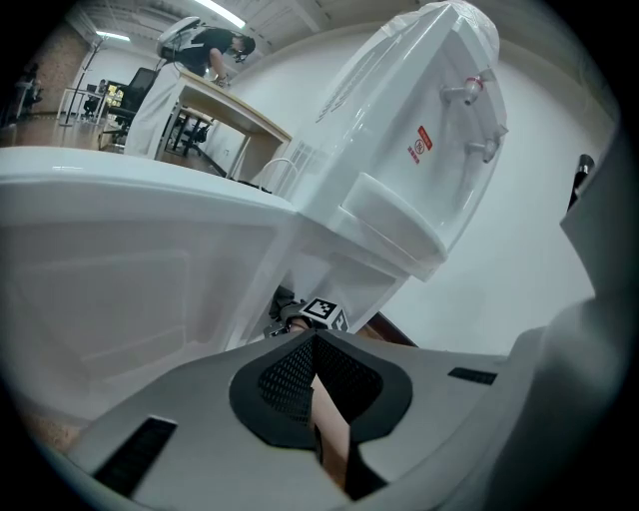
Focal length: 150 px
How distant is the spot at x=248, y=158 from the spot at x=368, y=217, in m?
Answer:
Roughly 1.735m in a straight line.
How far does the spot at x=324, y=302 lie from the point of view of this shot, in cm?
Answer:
Looks like 30.6cm.
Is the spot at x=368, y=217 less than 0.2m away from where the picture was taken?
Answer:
yes
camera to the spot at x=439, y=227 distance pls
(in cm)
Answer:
Roughly 20.8cm from the viewpoint.
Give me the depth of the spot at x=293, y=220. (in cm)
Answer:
Roughly 12.9cm.
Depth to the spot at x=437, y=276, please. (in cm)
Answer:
The depth is 60.2cm.
